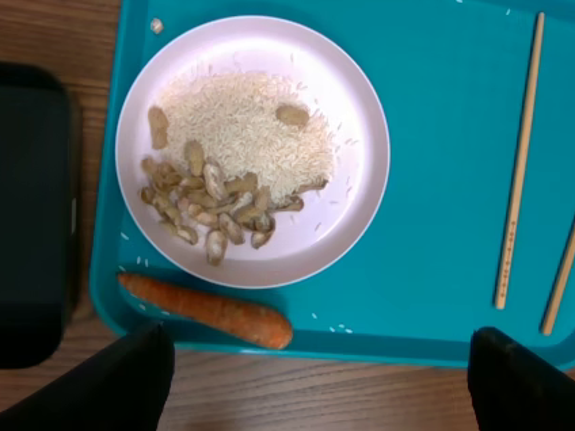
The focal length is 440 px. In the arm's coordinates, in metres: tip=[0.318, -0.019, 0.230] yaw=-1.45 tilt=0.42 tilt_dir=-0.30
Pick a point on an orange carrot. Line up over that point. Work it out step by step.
Orange carrot: pixel (250, 321)
Spot straight below the gripper: (264, 214)
Error right in the image ≈ -0.011 m
Error up in the image ≈ -0.073 m
Image right, in the arm's axes = (cos(yaw), sin(yaw)) = (cos(-1.45), sin(-1.45)) = (0.121, -0.993)
Image up, in the arm's axes = (-sin(yaw), cos(yaw)) = (0.993, 0.121)
Move = error right · image right + error up · image up = -0.011 · (0.121, -0.993) + (-0.073) · (0.993, 0.121) = (-0.074, 0.002) m
New position = tip + move = (0.318, -0.019) + (-0.074, 0.002) = (0.244, -0.017) m
Distance to move = √((-0.074)² + 0.002²) = 0.074 m
Lined up before the move (within 0.02 m)? 0.074 ≥ 0.02, so no
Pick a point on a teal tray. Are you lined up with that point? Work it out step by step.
Teal tray: pixel (427, 19)
Spot straight below the gripper: (264, 214)
Error right in the image ≈ 0.124 m
Error up in the image ≈ 0.145 m
Image right, in the arm's axes = (cos(yaw), sin(yaw)) = (cos(-1.45), sin(-1.45)) = (0.121, -0.993)
Image up, in the arm's axes = (-sin(yaw), cos(yaw)) = (0.993, 0.121)
Move = error right · image right + error up · image up = 0.124 · (0.121, -0.993) + 0.145 · (0.993, 0.121) = (0.159, -0.106) m
New position = tip + move = (0.318, -0.019) + (0.159, -0.106) = (0.477, -0.125) m
Distance to move = √(0.159² + (-0.106)²) = 0.191 m
Lined up (within 0.02 m)? 0.191 ≥ 0.02, so no
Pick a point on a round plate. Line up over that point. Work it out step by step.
Round plate: pixel (247, 44)
Spot straight below the gripper: (264, 214)
Error right in the image ≈ -0.012 m
Error up in the image ≈ 0.117 m
Image right, in the arm's axes = (cos(yaw), sin(yaw)) = (cos(-1.45), sin(-1.45)) = (0.121, -0.993)
Image up, in the arm's axes = (-sin(yaw), cos(yaw)) = (0.993, 0.121)
Move = error right · image right + error up · image up = -0.012 · (0.121, -0.993) + 0.117 · (0.993, 0.121) = (0.115, 0.026) m
New position = tip + move = (0.318, -0.019) + (0.115, 0.026) = (0.433, 0.007) m
Distance to move = √(0.115² + 0.026²) = 0.118 m
Lined up before the move (within 0.02 m)? 0.118 ≥ 0.02, so no
